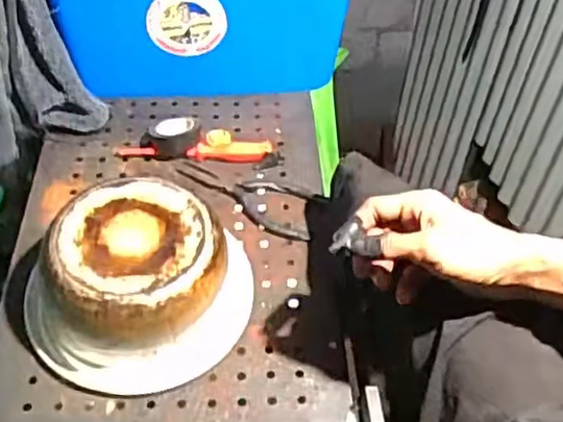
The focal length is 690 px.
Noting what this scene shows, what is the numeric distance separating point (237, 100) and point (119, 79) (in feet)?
0.466

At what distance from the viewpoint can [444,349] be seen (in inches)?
20.19

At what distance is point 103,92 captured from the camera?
2.659 ft

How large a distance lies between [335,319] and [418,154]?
1.673 meters

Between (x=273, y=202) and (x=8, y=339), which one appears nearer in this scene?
(x=8, y=339)

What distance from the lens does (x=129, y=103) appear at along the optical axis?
32.29 inches

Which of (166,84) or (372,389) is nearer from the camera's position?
(372,389)

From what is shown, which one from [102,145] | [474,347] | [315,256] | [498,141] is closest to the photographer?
[474,347]

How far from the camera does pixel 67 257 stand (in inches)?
22.17

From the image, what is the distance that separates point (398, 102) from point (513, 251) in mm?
1822

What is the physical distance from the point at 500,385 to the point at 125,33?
532 millimetres

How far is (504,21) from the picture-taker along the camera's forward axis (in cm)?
179.4

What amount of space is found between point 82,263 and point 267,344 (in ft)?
0.584

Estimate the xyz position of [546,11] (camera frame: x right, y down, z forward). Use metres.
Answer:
(0.612, -0.460, 1.563)

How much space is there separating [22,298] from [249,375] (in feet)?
0.721

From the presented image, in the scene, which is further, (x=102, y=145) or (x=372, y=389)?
(x=102, y=145)

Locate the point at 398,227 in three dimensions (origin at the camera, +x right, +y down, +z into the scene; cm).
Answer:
(8.8, 1.2, 52.0)

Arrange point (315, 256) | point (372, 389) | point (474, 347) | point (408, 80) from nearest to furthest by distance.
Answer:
point (474, 347) < point (372, 389) < point (315, 256) < point (408, 80)

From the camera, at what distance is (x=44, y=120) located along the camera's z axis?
753mm

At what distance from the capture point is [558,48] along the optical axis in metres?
1.564

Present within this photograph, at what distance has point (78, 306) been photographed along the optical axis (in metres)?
0.543

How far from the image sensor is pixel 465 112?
204.8cm

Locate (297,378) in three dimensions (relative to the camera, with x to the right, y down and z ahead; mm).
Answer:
(14, 142, 601)
